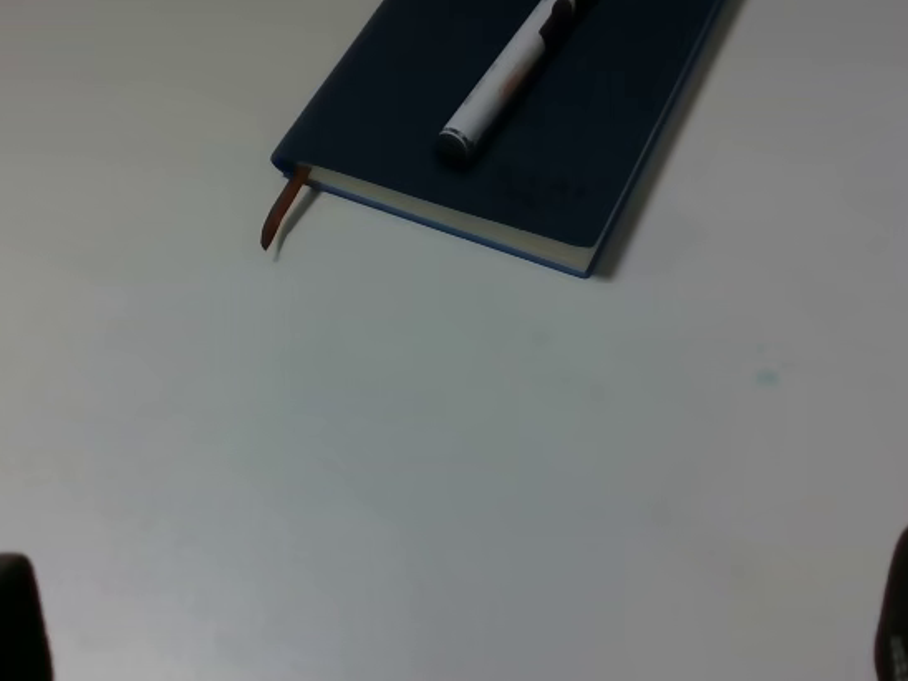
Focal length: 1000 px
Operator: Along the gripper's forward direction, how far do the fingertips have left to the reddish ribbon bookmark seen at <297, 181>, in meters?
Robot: Around 0.335 m.
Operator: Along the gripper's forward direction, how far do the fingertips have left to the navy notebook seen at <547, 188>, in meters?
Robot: Around 0.314 m.
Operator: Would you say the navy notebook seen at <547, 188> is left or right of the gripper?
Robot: Right.
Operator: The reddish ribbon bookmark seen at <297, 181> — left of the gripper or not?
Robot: Yes.
